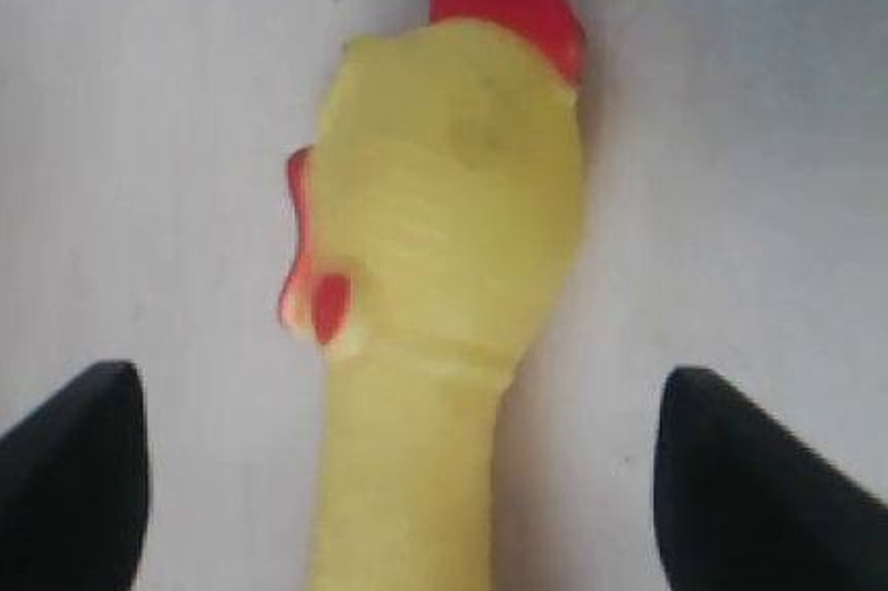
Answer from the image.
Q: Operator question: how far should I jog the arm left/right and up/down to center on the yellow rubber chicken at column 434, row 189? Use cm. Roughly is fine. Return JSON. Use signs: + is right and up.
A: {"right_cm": 0, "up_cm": 2}
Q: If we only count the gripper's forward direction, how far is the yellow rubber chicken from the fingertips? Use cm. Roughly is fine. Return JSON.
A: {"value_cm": 3}
